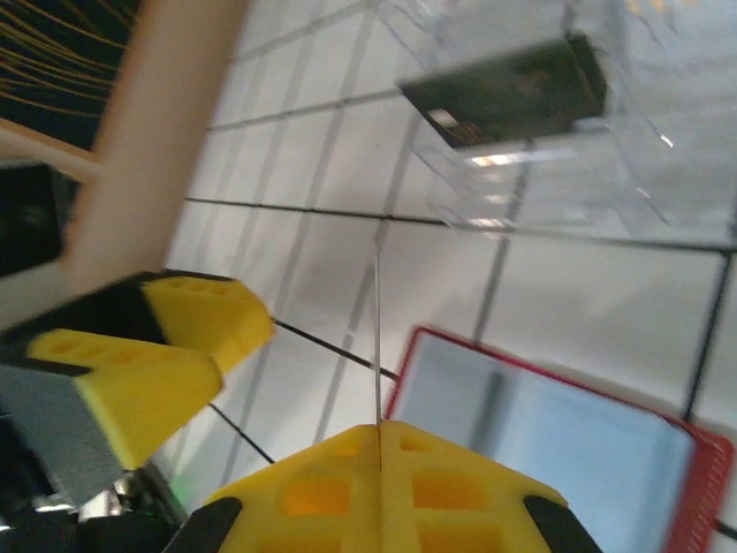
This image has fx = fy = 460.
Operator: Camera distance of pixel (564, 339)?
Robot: 21.3 cm.
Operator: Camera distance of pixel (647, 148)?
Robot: 20.6 cm.
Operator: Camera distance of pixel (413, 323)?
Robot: 28.1 cm.
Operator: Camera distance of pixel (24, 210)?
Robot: 17.4 cm.
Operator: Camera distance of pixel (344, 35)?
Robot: 42.6 cm.
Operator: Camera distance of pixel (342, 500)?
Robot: 7.3 cm.
